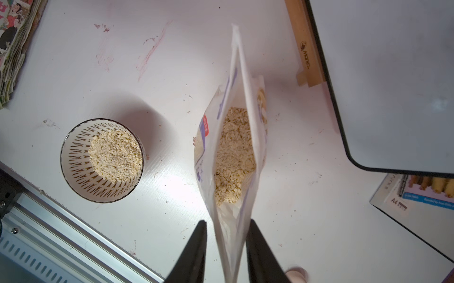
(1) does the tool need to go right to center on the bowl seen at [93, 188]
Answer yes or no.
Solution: no
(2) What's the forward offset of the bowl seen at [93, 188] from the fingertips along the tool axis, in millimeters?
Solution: About 123 mm, forward only.
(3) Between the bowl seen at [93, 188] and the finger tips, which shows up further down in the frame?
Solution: The finger tips are further down in the frame.
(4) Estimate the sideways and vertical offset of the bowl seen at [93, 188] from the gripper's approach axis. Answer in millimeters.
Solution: Move the gripper 202 mm left and 84 mm down.
